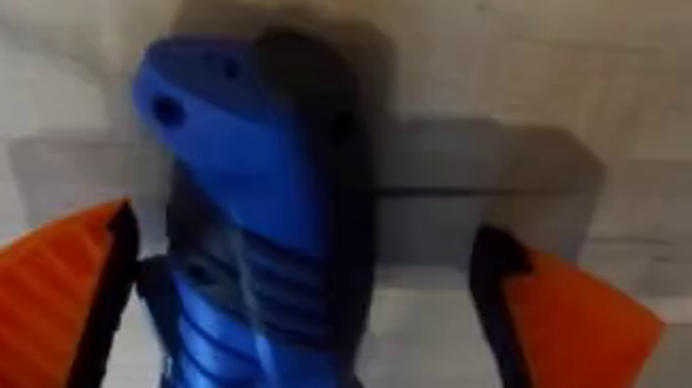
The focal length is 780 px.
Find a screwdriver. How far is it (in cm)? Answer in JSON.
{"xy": [241, 297], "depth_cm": 18.4}
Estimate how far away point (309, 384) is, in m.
0.205
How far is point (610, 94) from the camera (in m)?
0.180
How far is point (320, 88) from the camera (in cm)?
16.9
